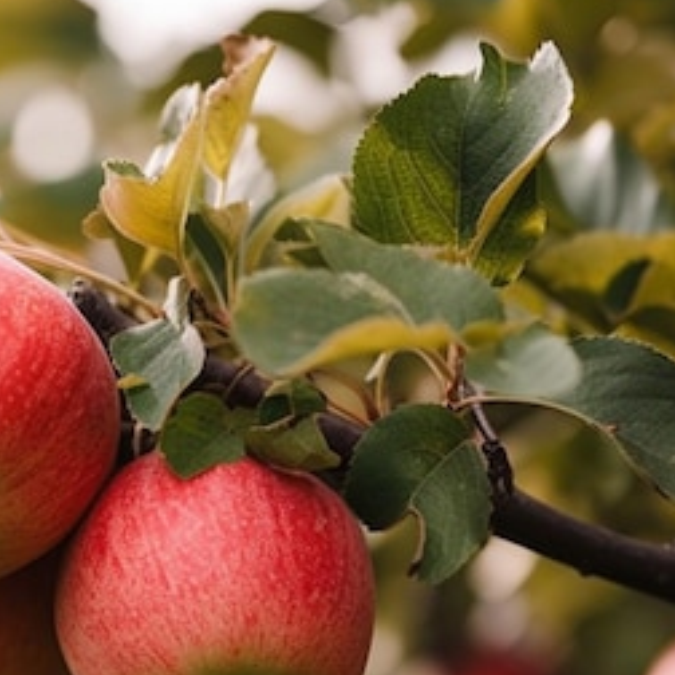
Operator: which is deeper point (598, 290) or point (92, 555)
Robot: Point (598, 290).
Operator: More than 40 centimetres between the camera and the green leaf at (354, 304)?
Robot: Yes.
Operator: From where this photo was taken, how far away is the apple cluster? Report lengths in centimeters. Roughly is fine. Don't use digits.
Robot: Sixty-four centimetres.
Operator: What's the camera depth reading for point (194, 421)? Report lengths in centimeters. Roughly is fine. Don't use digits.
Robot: Sixty-two centimetres.
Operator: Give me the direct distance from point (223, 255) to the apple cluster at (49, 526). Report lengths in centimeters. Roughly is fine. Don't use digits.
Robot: Eight centimetres.
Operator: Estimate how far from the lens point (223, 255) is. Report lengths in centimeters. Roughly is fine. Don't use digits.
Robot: Sixty-three centimetres.
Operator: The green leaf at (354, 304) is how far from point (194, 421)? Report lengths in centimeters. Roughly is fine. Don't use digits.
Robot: Seven centimetres.
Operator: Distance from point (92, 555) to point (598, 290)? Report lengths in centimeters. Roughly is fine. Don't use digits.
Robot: Eighteen centimetres.
